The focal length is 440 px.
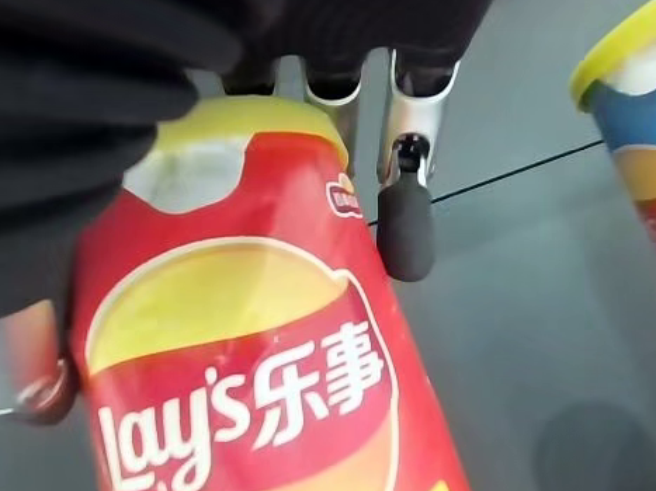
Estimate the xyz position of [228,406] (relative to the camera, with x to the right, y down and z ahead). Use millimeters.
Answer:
(-17, 27, 73)

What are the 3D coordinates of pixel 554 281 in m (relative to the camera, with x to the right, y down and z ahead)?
(0.150, 0.024, 0.311)

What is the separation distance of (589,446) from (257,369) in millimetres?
297

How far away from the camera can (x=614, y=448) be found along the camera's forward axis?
0.293m

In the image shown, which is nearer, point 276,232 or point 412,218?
point 276,232

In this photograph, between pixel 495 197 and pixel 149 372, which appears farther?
pixel 495 197

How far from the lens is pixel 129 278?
0.077 m

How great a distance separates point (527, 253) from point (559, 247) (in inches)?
0.88

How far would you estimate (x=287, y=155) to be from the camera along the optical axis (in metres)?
0.087

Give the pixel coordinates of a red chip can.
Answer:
(266, 414)

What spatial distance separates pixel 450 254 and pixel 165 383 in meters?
0.260

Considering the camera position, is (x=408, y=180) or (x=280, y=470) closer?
(x=280, y=470)

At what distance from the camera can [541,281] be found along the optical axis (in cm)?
31.1

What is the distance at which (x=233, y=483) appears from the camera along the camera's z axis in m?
0.071

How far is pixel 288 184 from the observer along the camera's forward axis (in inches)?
3.34

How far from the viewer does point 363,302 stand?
0.085 metres

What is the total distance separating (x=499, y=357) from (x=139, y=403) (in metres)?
0.270

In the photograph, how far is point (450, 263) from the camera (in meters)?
0.308
